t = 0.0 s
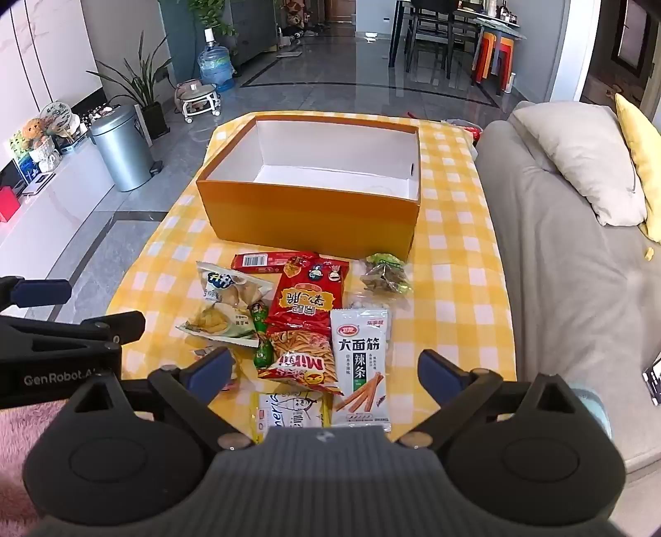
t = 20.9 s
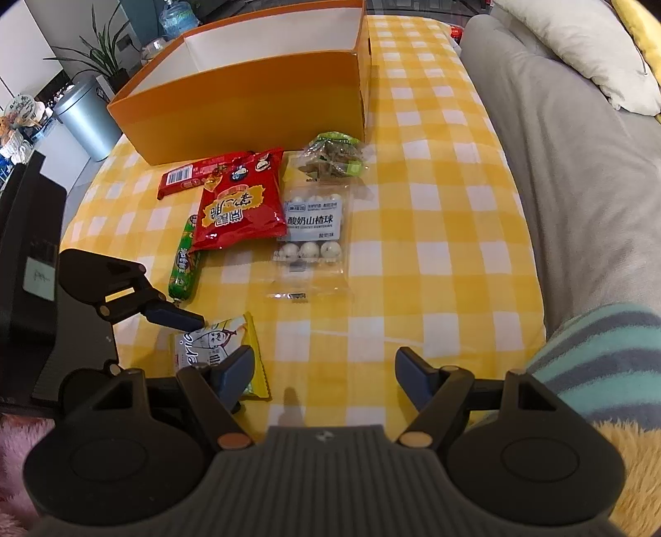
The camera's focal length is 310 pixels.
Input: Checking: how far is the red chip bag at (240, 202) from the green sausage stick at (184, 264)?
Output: 7.4 cm
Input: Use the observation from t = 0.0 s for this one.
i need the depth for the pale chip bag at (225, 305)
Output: 34.0 cm
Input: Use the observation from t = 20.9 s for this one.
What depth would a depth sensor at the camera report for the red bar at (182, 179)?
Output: 31.2 cm
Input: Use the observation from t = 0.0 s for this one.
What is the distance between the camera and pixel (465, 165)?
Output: 59.5 cm
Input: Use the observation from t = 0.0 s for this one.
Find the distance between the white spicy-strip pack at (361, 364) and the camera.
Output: 32.2 cm
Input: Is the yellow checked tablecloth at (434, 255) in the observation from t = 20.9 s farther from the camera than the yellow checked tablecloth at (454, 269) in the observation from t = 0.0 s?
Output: no
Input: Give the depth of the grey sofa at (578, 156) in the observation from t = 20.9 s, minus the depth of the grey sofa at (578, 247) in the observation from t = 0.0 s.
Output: -13.8 cm
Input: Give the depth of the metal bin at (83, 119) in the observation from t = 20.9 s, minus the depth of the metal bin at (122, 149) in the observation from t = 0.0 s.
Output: -20.5 cm
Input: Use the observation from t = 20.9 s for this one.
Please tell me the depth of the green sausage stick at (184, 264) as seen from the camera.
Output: 25.3 cm
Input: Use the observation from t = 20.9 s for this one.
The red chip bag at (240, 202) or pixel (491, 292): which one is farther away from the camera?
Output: the red chip bag at (240, 202)
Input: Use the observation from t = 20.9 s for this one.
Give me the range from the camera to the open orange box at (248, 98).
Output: 25.7 cm
